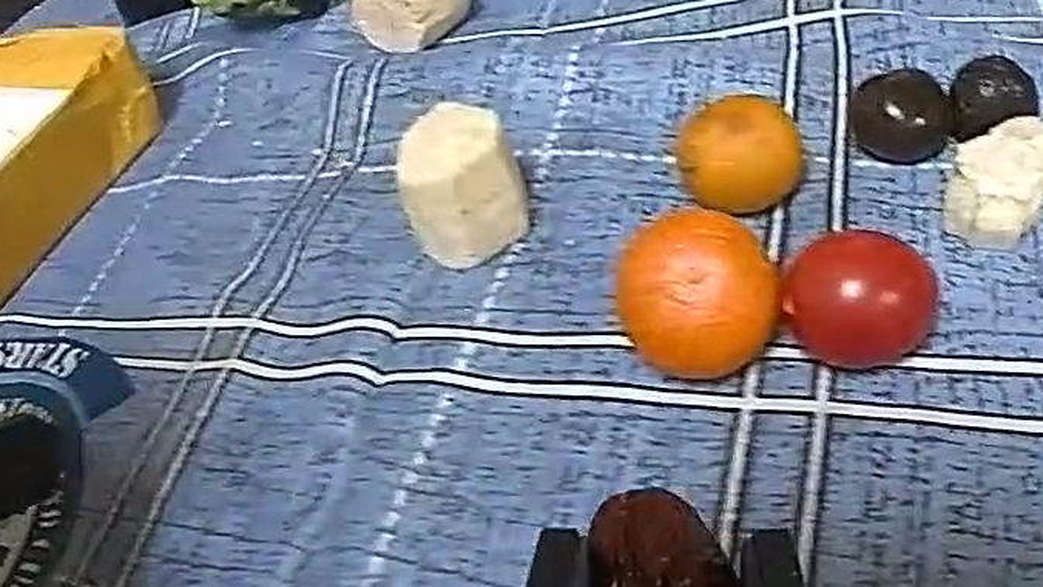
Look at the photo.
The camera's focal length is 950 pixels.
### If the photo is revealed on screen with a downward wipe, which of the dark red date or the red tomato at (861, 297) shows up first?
the red tomato

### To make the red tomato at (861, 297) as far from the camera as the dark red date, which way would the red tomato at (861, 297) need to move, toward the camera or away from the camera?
toward the camera

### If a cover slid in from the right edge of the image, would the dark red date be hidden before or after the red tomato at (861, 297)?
after

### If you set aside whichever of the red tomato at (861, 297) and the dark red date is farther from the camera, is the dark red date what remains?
yes

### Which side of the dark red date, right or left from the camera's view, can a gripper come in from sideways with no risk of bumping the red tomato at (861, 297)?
left

